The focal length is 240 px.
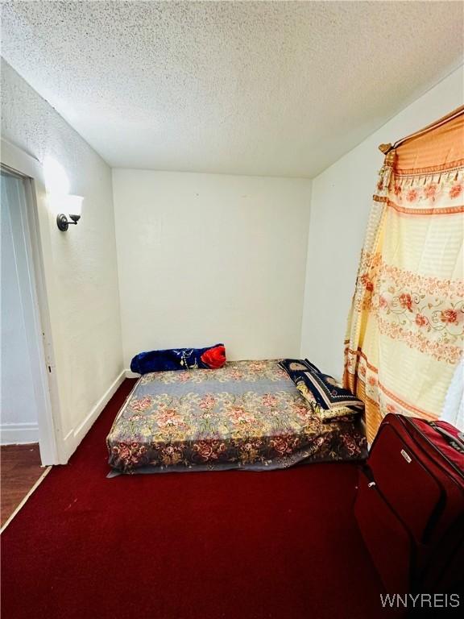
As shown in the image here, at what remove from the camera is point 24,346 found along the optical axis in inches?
72.9

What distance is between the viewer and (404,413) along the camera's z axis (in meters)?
1.40

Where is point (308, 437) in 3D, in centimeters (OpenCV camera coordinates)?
(56, 93, 177)

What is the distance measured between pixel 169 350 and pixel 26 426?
1.39 meters

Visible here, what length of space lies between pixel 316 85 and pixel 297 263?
74.2 inches

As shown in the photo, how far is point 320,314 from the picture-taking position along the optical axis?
2.71 metres

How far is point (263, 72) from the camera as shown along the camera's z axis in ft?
4.09

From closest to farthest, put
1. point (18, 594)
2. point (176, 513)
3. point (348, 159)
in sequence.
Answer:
point (18, 594) → point (176, 513) → point (348, 159)

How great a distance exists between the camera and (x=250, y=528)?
4.46 feet

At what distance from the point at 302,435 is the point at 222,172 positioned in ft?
8.88

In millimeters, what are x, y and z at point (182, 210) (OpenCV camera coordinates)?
(-572, -1140, 2799)

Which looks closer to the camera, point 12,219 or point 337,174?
point 12,219

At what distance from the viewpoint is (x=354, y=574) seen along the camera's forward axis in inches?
45.7

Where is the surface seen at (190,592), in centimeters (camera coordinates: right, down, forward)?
(-19, 127, 108)

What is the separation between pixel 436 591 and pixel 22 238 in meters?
2.60

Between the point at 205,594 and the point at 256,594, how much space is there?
0.76 feet

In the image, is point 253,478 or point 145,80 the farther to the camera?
point 253,478

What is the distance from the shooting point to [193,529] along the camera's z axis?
4.42 ft

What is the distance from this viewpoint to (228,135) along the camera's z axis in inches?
74.2

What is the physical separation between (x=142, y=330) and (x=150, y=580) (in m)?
2.25

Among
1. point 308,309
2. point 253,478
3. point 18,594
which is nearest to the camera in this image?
point 18,594

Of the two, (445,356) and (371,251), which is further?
(371,251)

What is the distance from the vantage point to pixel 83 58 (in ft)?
3.82
